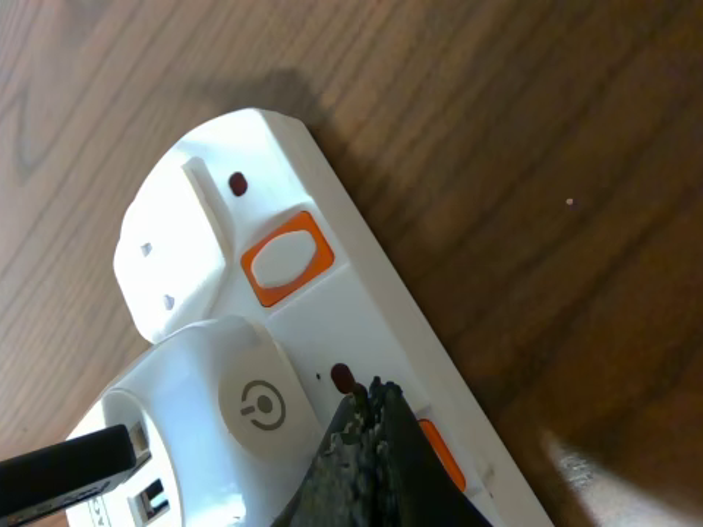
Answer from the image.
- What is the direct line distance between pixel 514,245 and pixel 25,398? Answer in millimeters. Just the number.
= 296
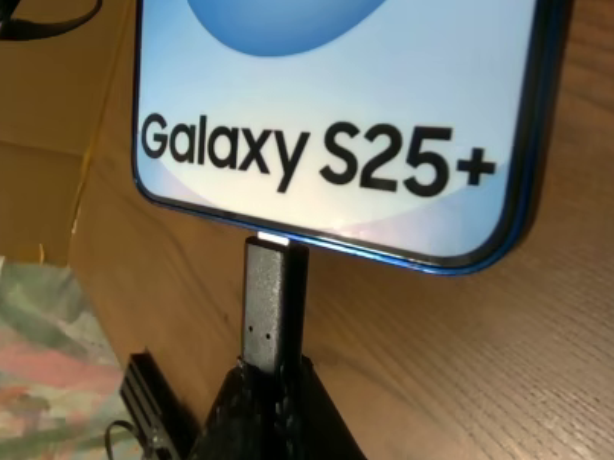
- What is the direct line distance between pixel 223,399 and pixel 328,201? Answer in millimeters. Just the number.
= 37
